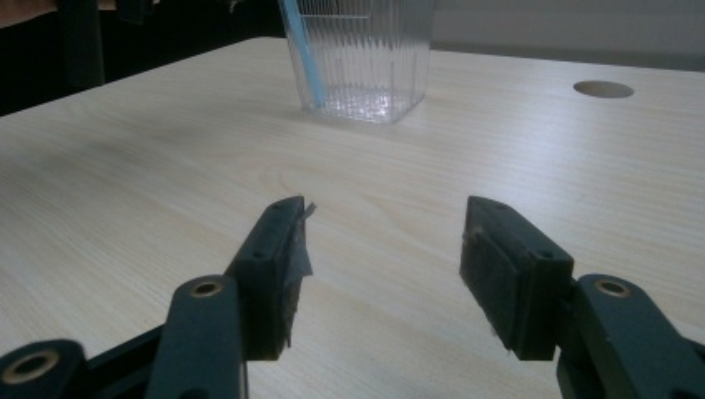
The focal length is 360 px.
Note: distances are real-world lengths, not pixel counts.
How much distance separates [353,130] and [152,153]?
16.8 cm

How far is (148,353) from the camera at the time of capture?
0.06 metres

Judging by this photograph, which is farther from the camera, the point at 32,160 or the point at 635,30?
the point at 635,30

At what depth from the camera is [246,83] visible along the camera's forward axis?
16.63 inches

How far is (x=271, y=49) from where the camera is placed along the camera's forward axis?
54.5 cm

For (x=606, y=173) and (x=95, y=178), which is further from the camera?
(x=95, y=178)

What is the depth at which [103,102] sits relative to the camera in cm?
41.0

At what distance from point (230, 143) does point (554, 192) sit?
0.24 meters

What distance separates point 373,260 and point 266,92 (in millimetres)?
276

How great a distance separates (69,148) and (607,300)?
15.60 inches

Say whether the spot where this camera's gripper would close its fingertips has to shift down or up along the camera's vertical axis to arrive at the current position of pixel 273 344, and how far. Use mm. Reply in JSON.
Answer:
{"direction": "down", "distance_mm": 23}

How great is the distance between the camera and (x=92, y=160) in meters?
0.30

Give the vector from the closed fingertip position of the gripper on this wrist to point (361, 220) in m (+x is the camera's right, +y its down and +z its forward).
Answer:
(-0.003, 0.006, 0.098)

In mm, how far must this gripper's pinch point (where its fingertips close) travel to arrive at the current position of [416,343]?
65

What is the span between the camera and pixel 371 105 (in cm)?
30.4

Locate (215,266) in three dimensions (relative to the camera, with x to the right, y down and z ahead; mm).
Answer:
(-72, 36, 189)

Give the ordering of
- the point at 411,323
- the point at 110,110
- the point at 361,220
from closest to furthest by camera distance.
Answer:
1. the point at 411,323
2. the point at 361,220
3. the point at 110,110

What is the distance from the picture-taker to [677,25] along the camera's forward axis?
3.624ft

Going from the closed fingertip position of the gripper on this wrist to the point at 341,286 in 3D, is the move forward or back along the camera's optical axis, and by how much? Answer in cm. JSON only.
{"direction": "forward", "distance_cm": 6.0}

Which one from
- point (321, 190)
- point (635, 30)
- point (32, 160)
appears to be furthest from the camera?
point (635, 30)

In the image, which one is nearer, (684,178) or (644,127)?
(684,178)

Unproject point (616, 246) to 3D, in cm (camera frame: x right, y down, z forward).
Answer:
(13.2, 2.4, 17.9)

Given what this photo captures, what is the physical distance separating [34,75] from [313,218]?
2.017 ft

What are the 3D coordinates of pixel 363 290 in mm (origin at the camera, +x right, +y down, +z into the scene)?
(5, 43, 170)

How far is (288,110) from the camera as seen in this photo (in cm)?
35.0

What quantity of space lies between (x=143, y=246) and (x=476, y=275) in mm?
189

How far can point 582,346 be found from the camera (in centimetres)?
6.5
